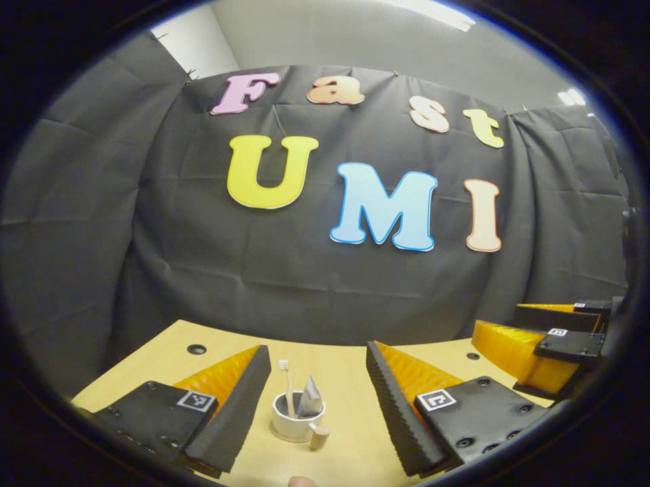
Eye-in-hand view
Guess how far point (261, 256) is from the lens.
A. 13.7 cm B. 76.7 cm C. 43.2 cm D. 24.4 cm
B
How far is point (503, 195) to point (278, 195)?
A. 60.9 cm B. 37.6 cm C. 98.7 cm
C
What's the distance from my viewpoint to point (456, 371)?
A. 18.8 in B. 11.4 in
A
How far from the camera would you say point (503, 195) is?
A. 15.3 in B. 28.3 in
B
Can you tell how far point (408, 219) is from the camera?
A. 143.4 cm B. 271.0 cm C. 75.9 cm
C
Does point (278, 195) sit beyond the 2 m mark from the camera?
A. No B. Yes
A
